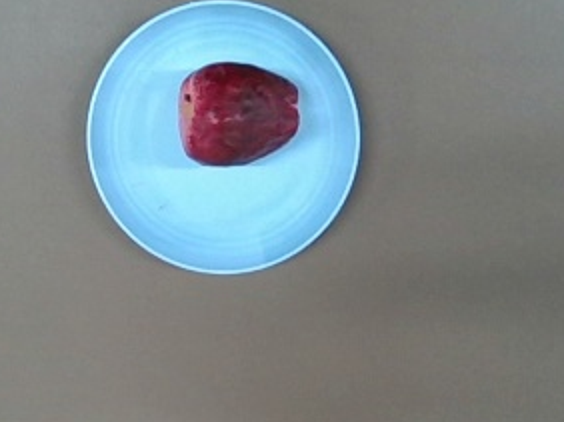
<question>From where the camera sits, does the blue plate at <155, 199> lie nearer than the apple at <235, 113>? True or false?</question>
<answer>False</answer>
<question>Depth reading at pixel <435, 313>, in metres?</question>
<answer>~0.62 m</answer>
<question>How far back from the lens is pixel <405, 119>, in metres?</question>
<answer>~0.59 m</answer>
